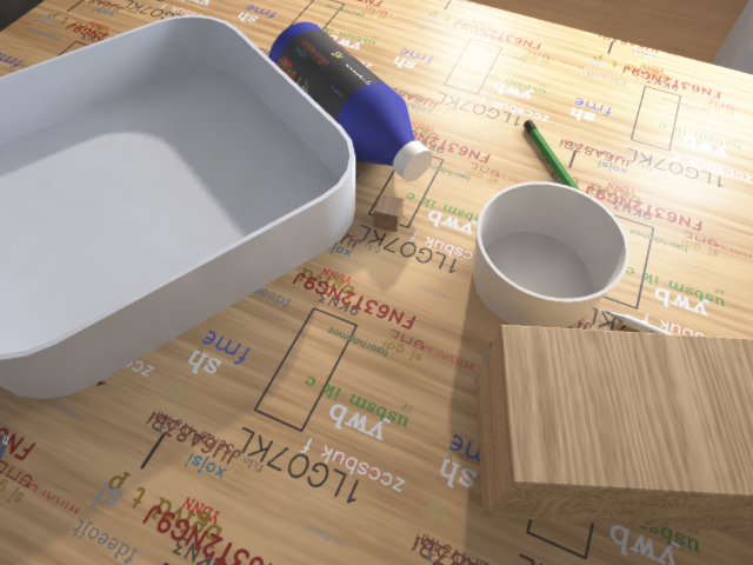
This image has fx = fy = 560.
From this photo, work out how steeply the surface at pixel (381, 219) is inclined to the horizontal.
89 degrees
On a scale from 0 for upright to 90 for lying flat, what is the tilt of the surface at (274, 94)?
0 degrees
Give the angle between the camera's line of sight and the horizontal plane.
57 degrees
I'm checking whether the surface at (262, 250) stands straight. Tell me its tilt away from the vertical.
0 degrees
